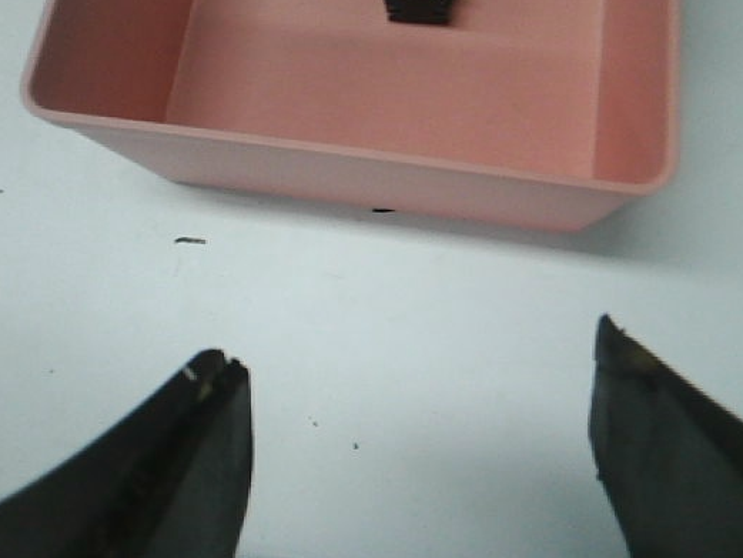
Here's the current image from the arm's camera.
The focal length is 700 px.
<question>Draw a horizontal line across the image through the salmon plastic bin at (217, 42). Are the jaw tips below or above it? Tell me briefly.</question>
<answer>The jaw tips appear below the salmon plastic bin at (217, 42) in the image.</answer>
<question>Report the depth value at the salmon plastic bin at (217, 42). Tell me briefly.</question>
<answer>Depth: 38.0 centimeters.</answer>
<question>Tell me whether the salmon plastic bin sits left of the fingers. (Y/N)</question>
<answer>Y</answer>
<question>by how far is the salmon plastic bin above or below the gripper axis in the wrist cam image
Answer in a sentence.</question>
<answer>The salmon plastic bin is 1.9 centimeters up.</answer>
